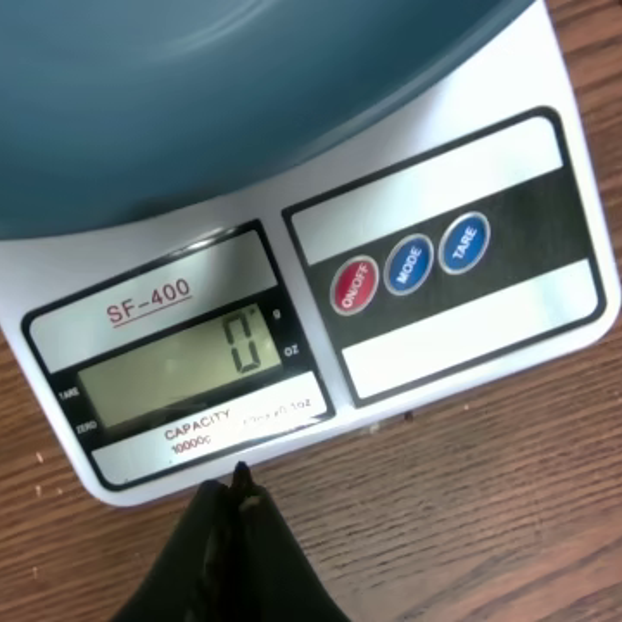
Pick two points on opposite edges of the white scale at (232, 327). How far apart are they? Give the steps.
Actual size: about 15.1 cm
Edges: (37, 396), (590, 161)
Apparent size = sqrt((590 - 37)^2 + (396 - 161)^2) = 601 px
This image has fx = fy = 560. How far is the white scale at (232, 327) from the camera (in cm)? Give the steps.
Depth = focal length * actual size / apparent size = 560 * 15.1 / 601 = 14.1 cm
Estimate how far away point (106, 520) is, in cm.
17.5
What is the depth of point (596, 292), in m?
0.140
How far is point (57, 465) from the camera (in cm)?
17.4
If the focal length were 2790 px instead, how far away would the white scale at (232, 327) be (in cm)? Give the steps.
Depth = focal length * actual size / apparent size = 2790 * 15.1 / 601 = 70.1 cm
